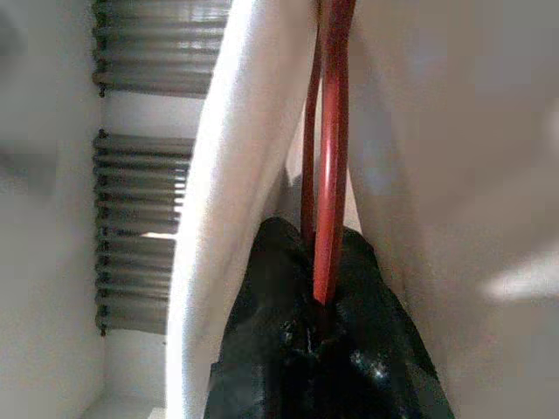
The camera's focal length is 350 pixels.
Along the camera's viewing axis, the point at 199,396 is 0.065 meters out.
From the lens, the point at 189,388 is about 0.064 meters away.
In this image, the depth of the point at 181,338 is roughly 0.062 meters.
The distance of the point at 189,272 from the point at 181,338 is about 0.012 meters.
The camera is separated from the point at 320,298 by 0.061 meters.
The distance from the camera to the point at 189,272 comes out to 0.061 meters.
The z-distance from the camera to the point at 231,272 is 0.066 meters.
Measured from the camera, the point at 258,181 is 0.065 meters away.
